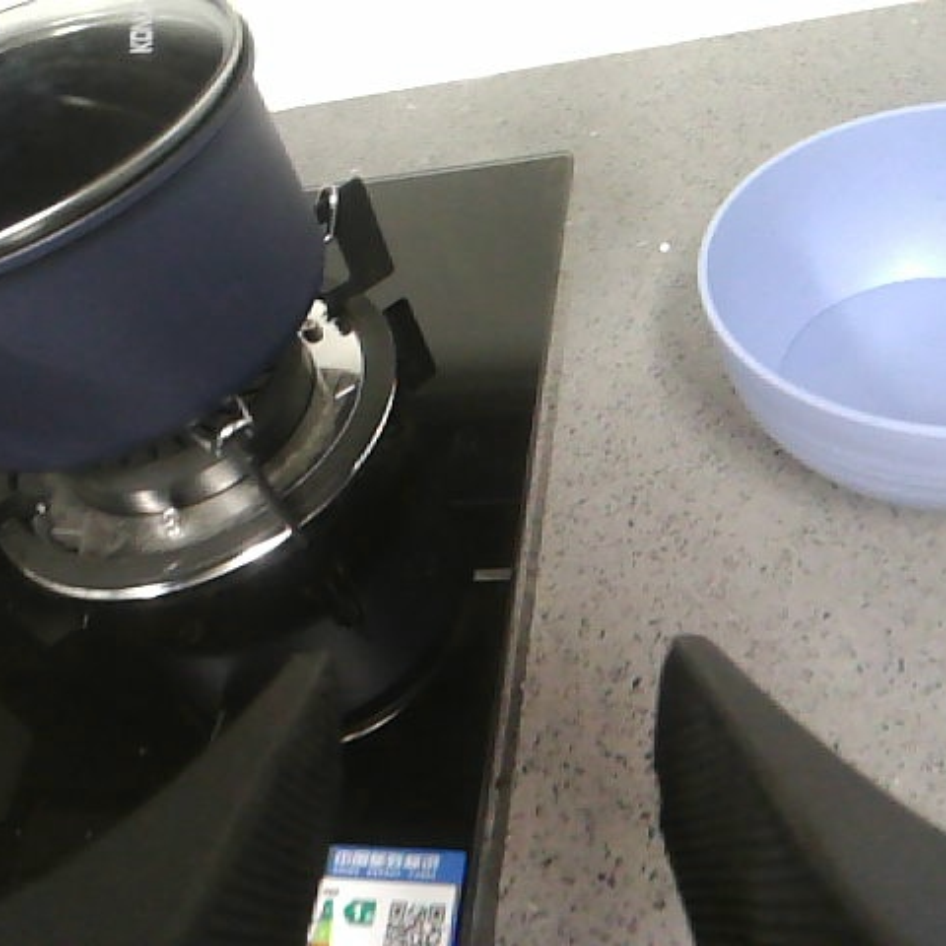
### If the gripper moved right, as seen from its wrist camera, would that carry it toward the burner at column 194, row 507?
No

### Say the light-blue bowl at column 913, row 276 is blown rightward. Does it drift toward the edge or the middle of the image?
The edge

